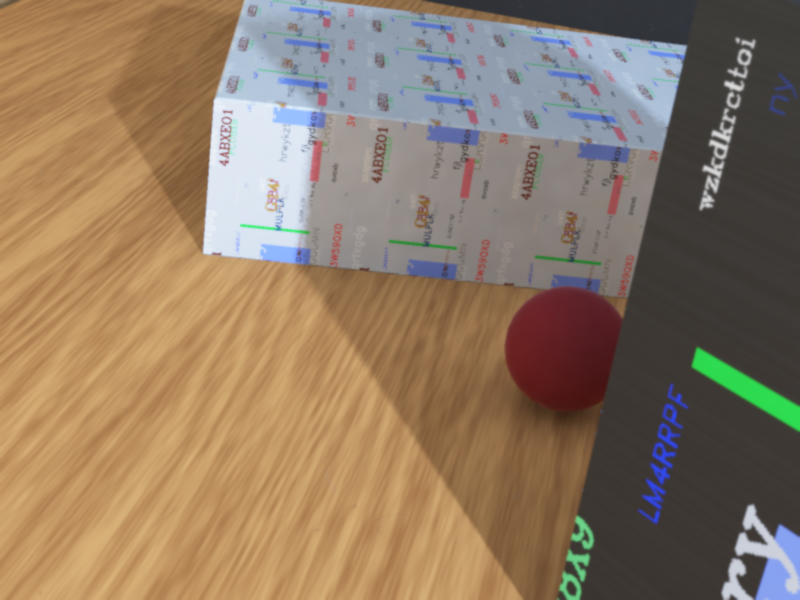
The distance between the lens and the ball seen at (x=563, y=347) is 39 centimetres.
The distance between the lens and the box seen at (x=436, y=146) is 47 centimetres.
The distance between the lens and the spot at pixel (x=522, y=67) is 55 centimetres.
